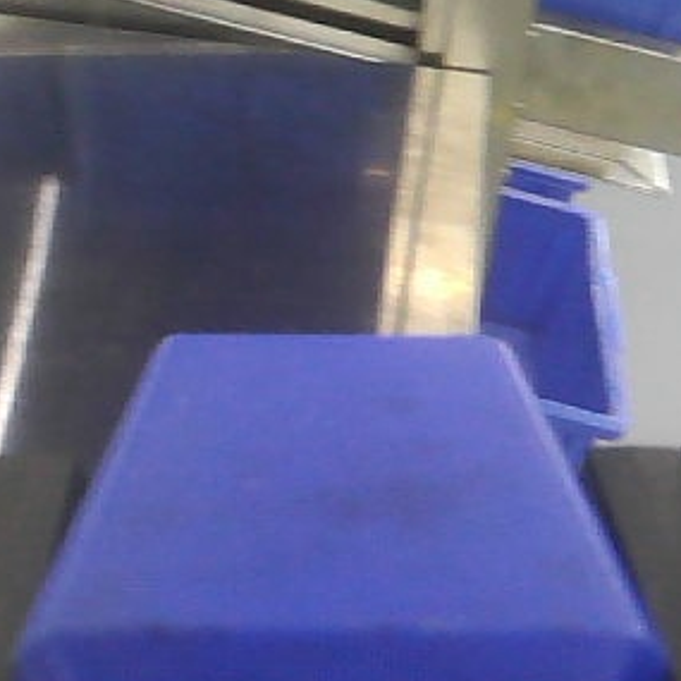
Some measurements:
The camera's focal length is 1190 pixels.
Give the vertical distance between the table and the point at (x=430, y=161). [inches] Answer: Approx. 0.0 inches
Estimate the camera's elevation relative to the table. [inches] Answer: Approx. 12.5 inches
